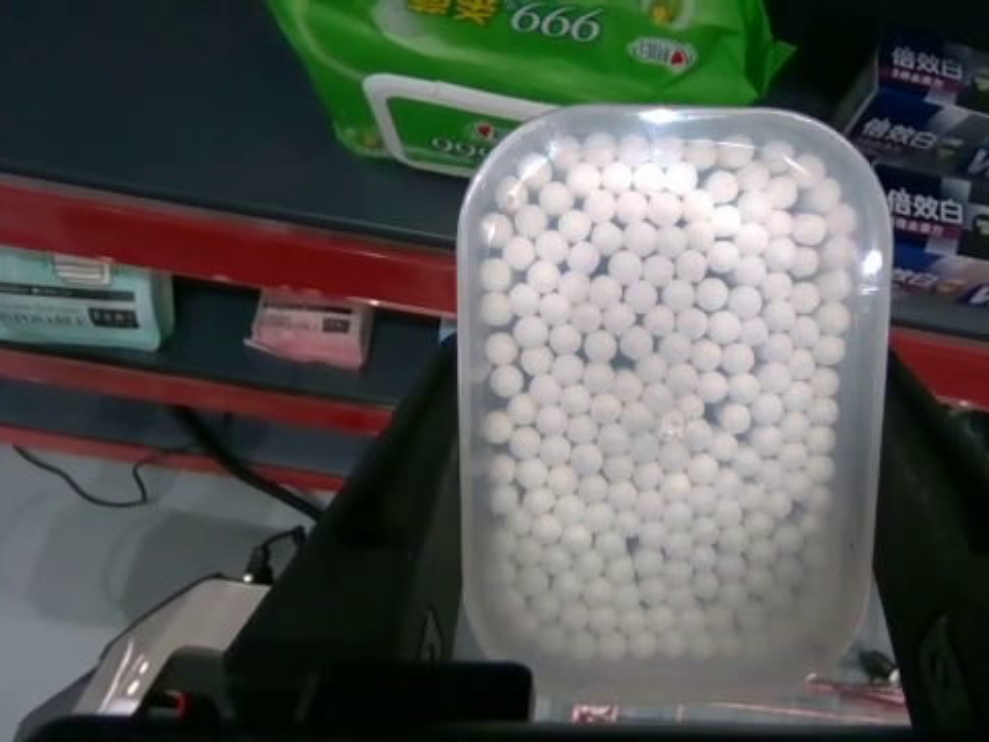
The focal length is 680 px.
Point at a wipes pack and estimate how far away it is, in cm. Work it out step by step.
Pixel: (524, 83)
Opposite edges: (314, 88), (765, 88)
Apparent size = 765 - 314 = 451 px
Physical size: about 19.3 cm
Depth = focal length * physical size / apparent size = 680 * 19.3 / 451 = 29.1 cm
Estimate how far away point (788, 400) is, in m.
0.105
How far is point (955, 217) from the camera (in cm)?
31.5
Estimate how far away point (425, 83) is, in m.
0.275
